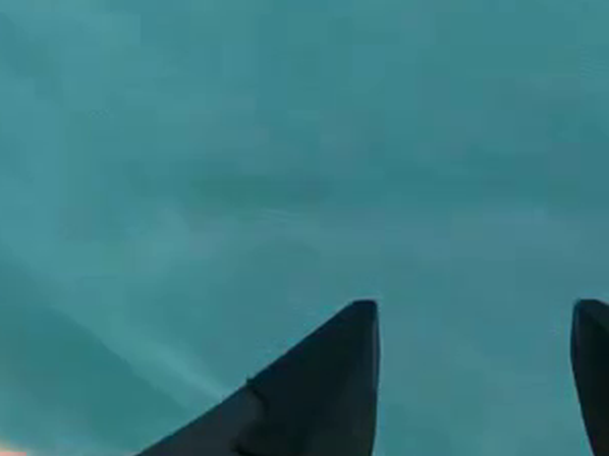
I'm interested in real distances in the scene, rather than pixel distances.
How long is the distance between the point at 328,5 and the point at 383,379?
97 millimetres

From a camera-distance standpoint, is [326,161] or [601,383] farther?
[326,161]

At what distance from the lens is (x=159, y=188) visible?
0.17 m

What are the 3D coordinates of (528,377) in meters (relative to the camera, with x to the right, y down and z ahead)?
(0.058, 0.039, 0.163)

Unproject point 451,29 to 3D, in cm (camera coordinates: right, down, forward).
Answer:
(3.8, -5.1, 16.5)

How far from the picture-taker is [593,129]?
6.33 inches

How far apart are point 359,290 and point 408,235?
19 millimetres

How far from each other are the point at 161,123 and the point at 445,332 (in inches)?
3.50

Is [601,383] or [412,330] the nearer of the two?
[601,383]

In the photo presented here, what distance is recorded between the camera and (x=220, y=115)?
0.17 m

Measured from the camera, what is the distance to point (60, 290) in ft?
0.58

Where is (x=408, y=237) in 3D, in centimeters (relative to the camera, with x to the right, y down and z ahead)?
(2.7, 0.2, 16.7)

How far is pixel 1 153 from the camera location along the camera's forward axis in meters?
0.18

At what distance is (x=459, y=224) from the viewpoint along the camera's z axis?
16.5 centimetres

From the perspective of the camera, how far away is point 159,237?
174 millimetres

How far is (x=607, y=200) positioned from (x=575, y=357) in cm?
7.5

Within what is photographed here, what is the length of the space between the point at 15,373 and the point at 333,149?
0.317 ft

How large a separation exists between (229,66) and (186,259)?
5.0 centimetres

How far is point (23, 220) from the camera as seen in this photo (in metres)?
0.18

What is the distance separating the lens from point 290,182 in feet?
0.56
